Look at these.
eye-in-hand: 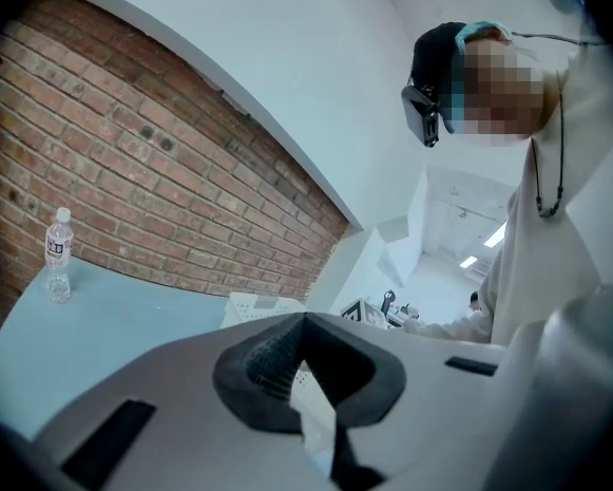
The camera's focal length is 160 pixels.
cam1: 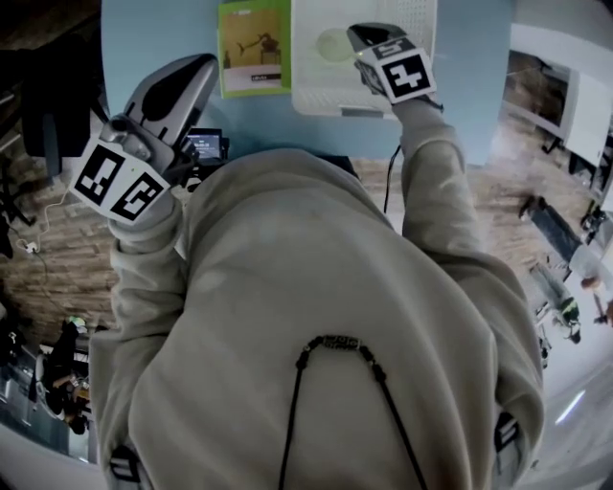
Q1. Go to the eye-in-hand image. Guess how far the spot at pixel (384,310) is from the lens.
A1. 2196 millimetres.

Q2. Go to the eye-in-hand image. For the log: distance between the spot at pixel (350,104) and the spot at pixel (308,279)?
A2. 1018 millimetres.

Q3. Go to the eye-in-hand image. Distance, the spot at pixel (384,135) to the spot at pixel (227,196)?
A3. 970 millimetres.

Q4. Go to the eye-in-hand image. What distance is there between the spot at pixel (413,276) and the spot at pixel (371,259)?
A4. 4588 millimetres.

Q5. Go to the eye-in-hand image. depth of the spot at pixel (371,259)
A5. 1194 millimetres.

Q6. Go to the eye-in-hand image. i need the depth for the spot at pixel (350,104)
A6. 540 millimetres.

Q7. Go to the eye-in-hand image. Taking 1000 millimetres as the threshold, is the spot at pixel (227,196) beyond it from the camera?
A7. No.

